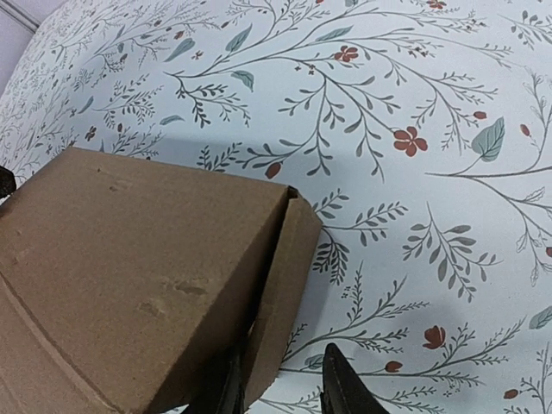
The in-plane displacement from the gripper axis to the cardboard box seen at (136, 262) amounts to 4.8cm to the left and 3.3cm up.
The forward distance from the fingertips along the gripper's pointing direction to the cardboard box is 1.0cm.
